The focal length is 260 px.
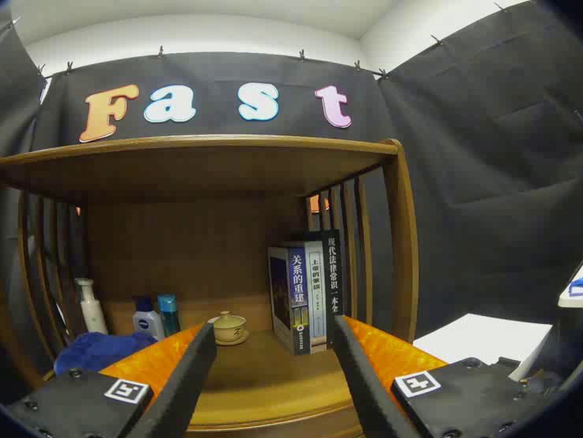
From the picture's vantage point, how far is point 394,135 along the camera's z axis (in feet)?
4.199

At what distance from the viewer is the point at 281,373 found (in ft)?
1.225

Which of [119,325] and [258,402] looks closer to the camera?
[258,402]

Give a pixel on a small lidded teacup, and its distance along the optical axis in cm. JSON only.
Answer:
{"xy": [229, 327], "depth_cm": 47.6}

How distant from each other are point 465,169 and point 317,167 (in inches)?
40.31

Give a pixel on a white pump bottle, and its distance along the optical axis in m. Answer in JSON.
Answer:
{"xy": [92, 306], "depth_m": 0.382}

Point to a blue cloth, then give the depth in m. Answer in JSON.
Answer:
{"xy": [96, 352], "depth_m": 0.282}

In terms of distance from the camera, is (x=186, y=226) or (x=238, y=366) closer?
(x=238, y=366)

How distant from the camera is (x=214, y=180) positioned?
1.298 ft

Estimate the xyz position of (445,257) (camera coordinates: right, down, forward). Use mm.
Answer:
(732, 202, 1059)

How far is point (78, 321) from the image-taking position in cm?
34.7

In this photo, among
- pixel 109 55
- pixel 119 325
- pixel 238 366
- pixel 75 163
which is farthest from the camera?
pixel 109 55

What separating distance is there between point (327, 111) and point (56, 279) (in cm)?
126.1

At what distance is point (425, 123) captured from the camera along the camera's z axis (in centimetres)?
117.5

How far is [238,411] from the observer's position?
0.256 meters

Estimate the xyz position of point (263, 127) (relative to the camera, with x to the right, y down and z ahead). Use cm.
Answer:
(-11.1, -44.0, 102.5)

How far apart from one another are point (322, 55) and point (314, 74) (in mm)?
562

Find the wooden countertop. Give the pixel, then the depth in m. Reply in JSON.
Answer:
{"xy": [265, 387], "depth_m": 0.326}

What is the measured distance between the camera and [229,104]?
991 millimetres

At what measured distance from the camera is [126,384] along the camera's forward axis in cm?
5.7

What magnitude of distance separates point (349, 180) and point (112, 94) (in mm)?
1119
